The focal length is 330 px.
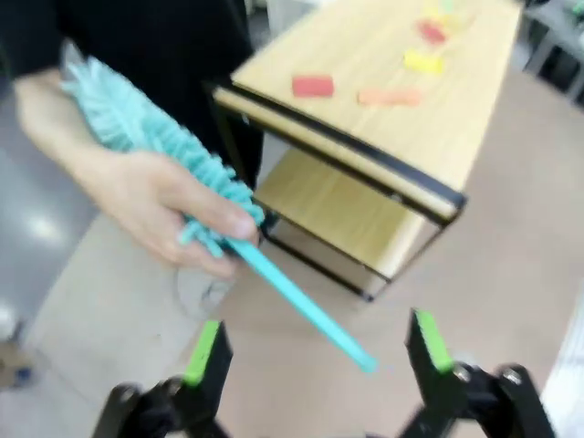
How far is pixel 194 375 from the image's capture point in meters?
0.096

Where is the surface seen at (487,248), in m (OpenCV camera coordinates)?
(0.349, 0.044, 0.531)

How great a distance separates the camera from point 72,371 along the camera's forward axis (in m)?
1.252

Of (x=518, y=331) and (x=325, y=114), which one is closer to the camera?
(x=325, y=114)

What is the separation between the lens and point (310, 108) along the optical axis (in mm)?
235

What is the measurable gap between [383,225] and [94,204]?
1.704 metres

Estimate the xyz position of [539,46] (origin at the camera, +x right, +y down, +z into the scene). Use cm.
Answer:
(136.0, -99.1, 127.7)

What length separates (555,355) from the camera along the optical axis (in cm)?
44.3

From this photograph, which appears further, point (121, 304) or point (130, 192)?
point (121, 304)

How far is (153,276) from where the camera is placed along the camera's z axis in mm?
1412

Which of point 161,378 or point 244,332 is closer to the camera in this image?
point 244,332

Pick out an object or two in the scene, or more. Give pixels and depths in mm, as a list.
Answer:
- teal duster (136, 127): 219 mm
- shelf (430, 110): 229 mm

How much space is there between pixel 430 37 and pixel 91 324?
5.519 ft

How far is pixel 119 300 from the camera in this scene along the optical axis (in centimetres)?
137.9

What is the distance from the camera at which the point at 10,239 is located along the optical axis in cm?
153.0

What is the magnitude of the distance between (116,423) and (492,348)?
1.875ft

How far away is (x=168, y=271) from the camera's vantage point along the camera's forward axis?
1.415m

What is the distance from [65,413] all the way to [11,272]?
2.963 feet
